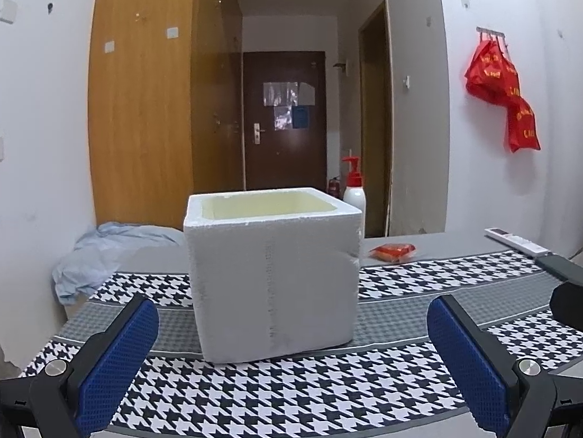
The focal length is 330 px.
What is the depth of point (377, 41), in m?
2.581
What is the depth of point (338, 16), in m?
3.665
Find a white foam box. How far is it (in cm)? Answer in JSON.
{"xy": [271, 276], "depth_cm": 31.5}
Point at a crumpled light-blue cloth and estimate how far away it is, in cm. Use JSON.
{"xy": [115, 252], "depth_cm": 128.6}
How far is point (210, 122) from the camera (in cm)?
201.9
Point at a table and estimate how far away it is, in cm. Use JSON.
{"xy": [290, 395], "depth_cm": 27.9}
